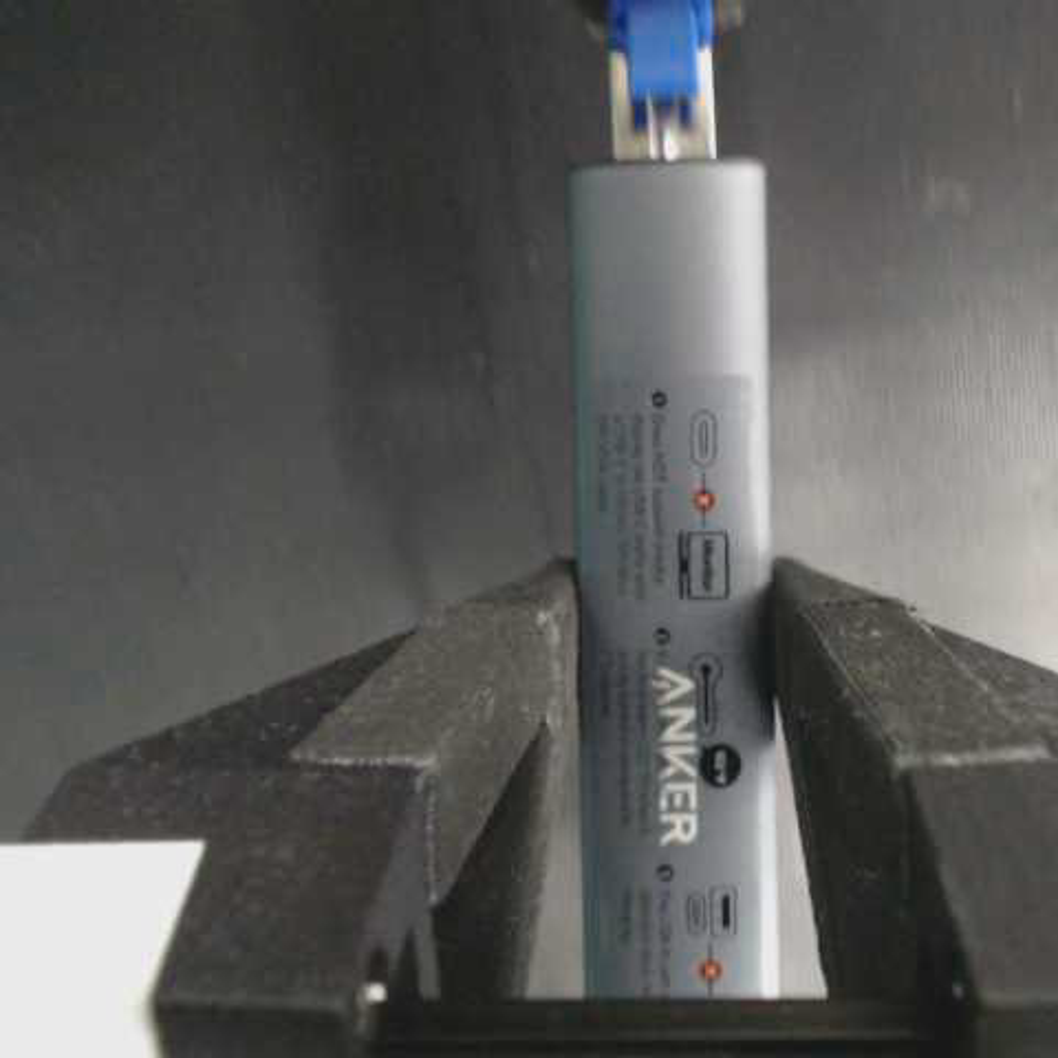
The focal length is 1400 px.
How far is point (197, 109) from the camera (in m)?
0.224
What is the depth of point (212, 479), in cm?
23.2
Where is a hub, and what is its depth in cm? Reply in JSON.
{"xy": [671, 439], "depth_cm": 14.9}
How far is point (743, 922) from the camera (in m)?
0.152
